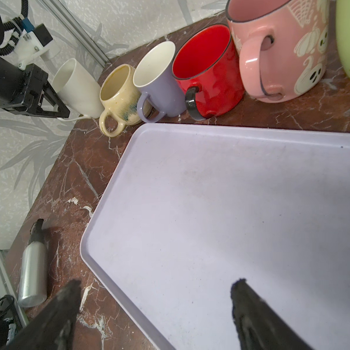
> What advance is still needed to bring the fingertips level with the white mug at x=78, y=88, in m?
0.363 meters
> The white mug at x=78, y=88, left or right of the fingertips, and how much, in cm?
left by 14.4 centimeters
